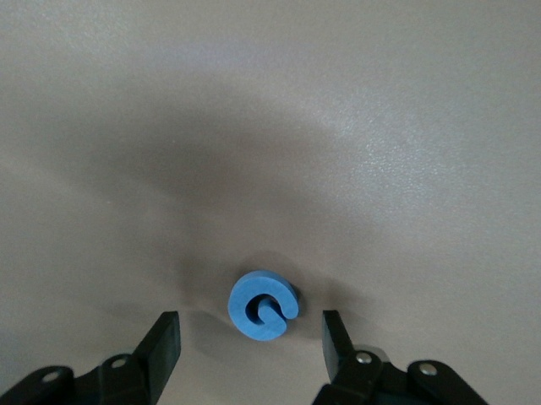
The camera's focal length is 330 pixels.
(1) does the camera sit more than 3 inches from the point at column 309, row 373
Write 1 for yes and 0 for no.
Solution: 1
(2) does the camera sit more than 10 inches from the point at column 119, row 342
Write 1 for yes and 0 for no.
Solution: 0
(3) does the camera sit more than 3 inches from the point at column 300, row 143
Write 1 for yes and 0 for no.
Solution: 1
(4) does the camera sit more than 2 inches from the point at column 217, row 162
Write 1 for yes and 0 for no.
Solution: 1
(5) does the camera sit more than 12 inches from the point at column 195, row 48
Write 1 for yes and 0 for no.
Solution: 0
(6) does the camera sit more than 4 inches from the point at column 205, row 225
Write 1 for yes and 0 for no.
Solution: 1
